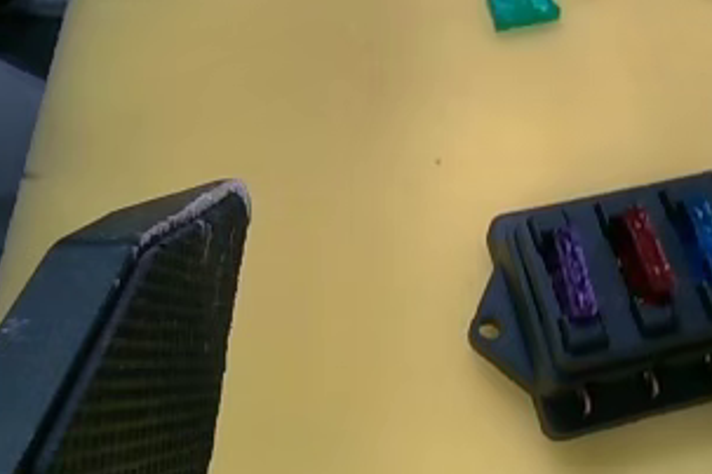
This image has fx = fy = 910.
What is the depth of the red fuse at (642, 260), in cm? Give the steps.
Physical size ~ 2.0 cm
Edges: (623, 213), (660, 302)
Size in the image = sqrt((660 - 623)**2 + (302 - 213)**2) = 96 px
Depth = focal length * physical size / size in the image = 910 * 2.0 / 96 = 19.0 cm
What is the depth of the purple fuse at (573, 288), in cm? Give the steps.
Physical size ~ 2.0 cm
Edges: (557, 230), (583, 322)
Size in the image = sqrt((583 - 557)**2 + (322 - 230)**2) = 96 px
Depth = focal length * physical size / size in the image = 910 * 2.0 / 96 = 19.0 cm
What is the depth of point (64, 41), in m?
0.24
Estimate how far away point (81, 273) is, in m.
0.07
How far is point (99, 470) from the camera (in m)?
0.06
